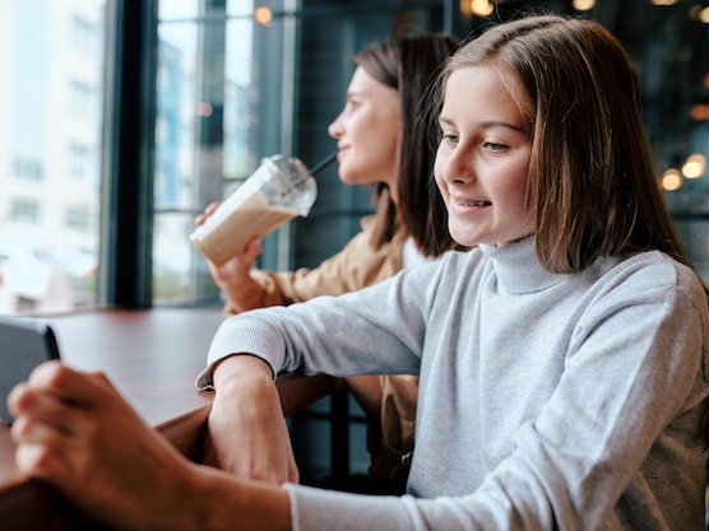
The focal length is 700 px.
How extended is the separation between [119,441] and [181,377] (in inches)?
16.9

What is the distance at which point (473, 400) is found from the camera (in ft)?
2.78

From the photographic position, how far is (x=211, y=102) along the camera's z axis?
2459mm

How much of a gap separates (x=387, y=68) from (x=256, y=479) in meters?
1.07

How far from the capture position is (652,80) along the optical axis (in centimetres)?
290

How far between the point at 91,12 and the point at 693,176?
209 cm

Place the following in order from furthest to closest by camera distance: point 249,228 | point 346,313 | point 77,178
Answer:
point 77,178 > point 249,228 > point 346,313

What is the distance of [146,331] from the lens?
4.60 ft

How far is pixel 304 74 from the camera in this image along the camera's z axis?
2633 millimetres

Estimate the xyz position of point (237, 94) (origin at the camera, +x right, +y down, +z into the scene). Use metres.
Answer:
(-0.44, -0.64, 2.62)

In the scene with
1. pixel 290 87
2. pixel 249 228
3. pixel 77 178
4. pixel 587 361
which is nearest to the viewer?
pixel 587 361

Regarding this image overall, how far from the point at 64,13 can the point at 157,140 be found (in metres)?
0.45

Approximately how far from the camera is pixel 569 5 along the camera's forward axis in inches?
109

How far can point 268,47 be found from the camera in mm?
2589

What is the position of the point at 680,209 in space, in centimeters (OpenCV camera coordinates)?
(109, -19, 237)

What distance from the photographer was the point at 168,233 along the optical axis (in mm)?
2238

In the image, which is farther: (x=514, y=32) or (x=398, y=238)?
(x=398, y=238)

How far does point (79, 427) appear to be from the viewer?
417 millimetres

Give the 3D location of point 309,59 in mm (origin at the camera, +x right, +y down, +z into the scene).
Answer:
(-168, -766, 2600)

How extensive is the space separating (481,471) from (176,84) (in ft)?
6.06

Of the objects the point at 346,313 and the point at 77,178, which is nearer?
the point at 346,313

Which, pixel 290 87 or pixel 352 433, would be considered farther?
pixel 290 87

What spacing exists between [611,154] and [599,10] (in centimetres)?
226
